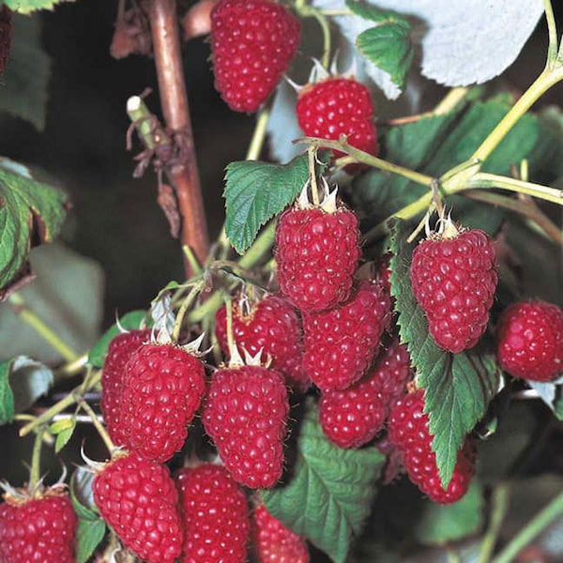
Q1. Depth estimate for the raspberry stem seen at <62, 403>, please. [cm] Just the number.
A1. 35.1

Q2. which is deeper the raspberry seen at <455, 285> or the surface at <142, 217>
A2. surface at <142, 217>

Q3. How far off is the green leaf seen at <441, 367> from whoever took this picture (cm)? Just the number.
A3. 32.1

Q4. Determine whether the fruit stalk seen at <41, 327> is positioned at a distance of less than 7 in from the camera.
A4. No.

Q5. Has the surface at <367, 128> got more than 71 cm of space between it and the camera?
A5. No.

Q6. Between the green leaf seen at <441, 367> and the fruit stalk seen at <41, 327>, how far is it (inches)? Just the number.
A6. 5.7

